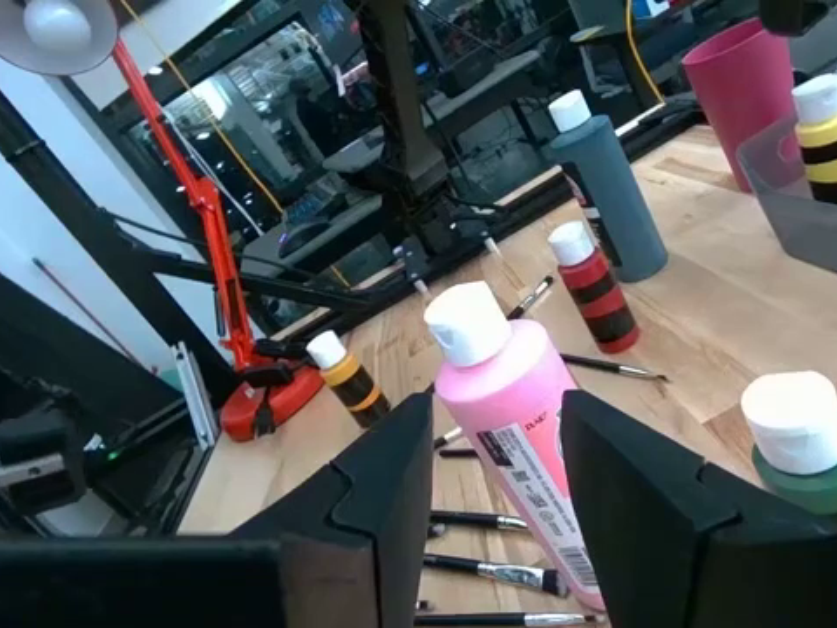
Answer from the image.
Spin the picture half a turn in its own plane. Which side of the red bottle seen at (x=586, y=271) is the green bottle seen at (x=811, y=454) on then, right or left?
left
Subtracting the camera distance of the green bottle seen at (x=811, y=454) from that of the red bottle seen at (x=586, y=271), is the result negative or positive?
positive
If a function returns true when its first argument is farther from the camera, does `check(the green bottle seen at (x=811, y=454), the red bottle seen at (x=586, y=271))` return true?
no
If someone looked at this image through the back of the sheet, on which side of the red bottle seen at (x=586, y=271) would they see the green bottle seen at (x=811, y=454), left or right?
left
